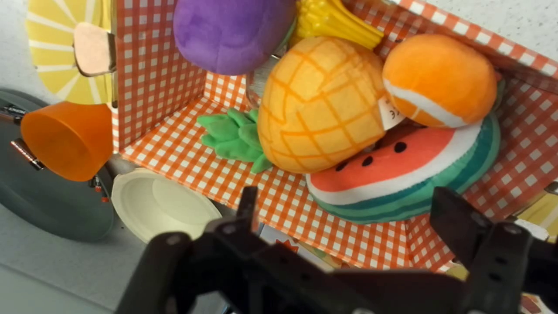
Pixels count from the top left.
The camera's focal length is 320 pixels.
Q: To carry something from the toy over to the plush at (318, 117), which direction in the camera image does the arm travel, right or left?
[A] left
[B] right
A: [A]
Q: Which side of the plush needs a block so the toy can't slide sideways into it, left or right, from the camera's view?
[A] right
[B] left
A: [A]
